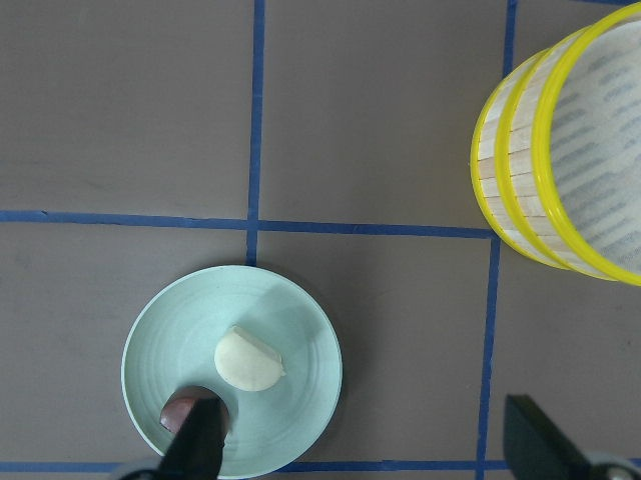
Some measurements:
Give the depth of the brown bun at (178, 406) relative to the camera. 411 millimetres.
Is the surface at (544, 420) nearer to the camera than the surface at (90, 396), or the other way round? The surface at (544, 420).
How far does the camera sit from the cream bun at (248, 361)? 413 millimetres.
